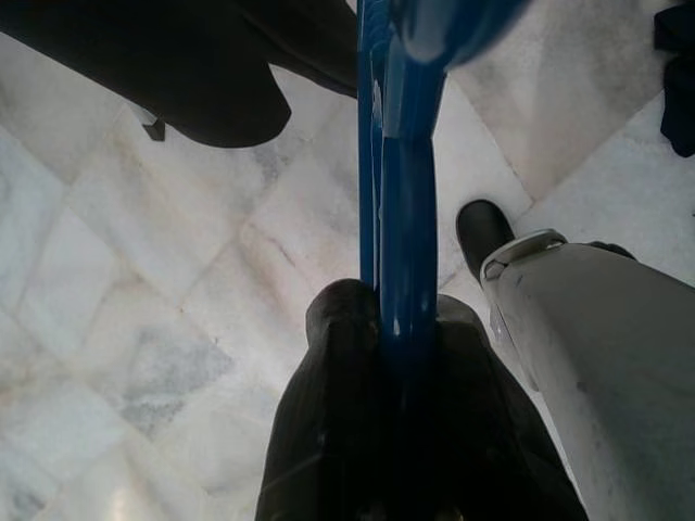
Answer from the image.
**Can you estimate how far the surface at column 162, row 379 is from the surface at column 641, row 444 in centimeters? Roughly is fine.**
About 81 cm, straight-line.

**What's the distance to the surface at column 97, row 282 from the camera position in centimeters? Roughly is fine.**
Close to 77 cm.

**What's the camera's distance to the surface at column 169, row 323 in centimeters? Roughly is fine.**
I'd estimate 75 cm.

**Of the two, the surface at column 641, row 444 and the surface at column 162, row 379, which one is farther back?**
The surface at column 162, row 379 is the farther one.

